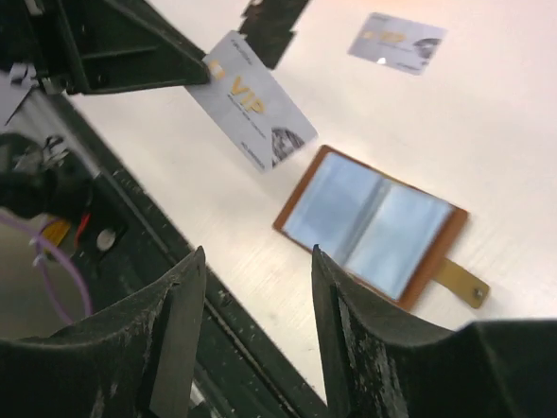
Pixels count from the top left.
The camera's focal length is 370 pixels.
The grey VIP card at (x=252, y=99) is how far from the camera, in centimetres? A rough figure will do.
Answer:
24 cm.
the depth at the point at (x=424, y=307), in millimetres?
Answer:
319 mm.
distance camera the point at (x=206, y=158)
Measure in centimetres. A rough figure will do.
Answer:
46 cm.
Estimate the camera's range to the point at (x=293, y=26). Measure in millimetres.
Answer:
448 mm.
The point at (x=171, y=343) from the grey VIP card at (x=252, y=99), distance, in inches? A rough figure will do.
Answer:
7 in.
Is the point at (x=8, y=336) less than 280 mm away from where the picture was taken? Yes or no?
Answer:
No.
